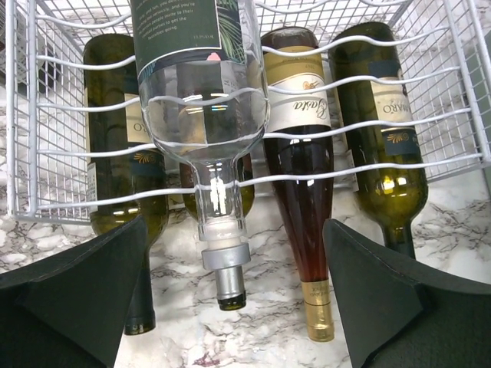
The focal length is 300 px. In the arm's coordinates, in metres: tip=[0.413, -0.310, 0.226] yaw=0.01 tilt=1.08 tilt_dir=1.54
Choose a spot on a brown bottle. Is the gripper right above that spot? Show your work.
Brown bottle: pixel (307, 192)
Going straight down, the gripper lands at: (232, 232)
Gap right in the picture ≈ 0.076 m
Gap up in the picture ≈ 0.045 m
Picture right, in the arm's axes = (cos(yaw), sin(yaw)) = (cos(0.01), sin(0.01)) = (1.000, 0.010)
Picture up, in the arm's axes = (-sin(yaw), cos(yaw)) = (-0.010, 1.000)
Move = gap right × picture right + gap up × picture up = 0.076 × (1.000, 0.010) + 0.045 × (-0.010, 1.000) = (0.076, 0.046) m
Goal = tip + move = (0.413, -0.310) + (0.076, 0.046) = (0.489, -0.264) m
Distance to move = √(0.076² + 0.046²) = 0.089 m
Lined up (within 0.02 m)? 0.089 ≥ 0.02, so no
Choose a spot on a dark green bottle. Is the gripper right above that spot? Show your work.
Dark green bottle: pixel (115, 178)
Going straight down, the gripper lands at: (232, 232)
Gap right in the picture ≈ -0.105 m
Gap up in the picture ≈ 0.052 m
Picture right, in the arm's axes = (cos(yaw), sin(yaw)) = (cos(0.01), sin(0.01)) = (1.000, 0.010)
Picture up, in the arm's axes = (-sin(yaw), cos(yaw)) = (-0.010, 1.000)
Move = gap right × picture right + gap up × picture up = -0.105 × (1.000, 0.010) + 0.052 × (-0.010, 1.000) = (-0.106, 0.051) m
Goal = tip + move = (0.413, -0.310) + (-0.106, 0.051) = (0.307, -0.259) m
Distance to move = √((-0.106)² + 0.051²) = 0.118 m
Lined up (within 0.02 m)? 0.118 ≥ 0.02, so no
